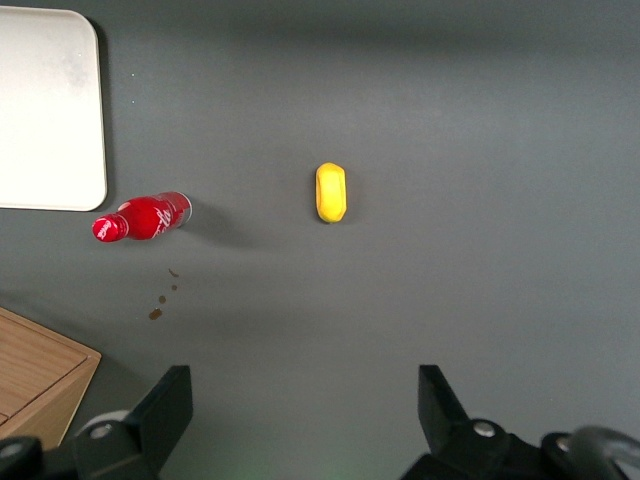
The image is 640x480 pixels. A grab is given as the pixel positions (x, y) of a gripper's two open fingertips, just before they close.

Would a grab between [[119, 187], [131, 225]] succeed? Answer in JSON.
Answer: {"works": false, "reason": "finger_hits_object"}

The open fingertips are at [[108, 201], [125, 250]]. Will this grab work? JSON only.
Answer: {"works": true}

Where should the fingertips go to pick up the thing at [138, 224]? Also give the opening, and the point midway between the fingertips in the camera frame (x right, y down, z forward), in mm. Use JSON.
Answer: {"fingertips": [[118, 202], [130, 245]], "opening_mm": 48, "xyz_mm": [-218, -17, 417]}

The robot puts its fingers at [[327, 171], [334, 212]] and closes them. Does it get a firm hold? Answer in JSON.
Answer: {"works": false, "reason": "too_narrow"}

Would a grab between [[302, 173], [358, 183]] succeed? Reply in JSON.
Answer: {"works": true}

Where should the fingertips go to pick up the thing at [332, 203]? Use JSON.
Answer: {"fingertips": [[310, 192], [351, 191]]}

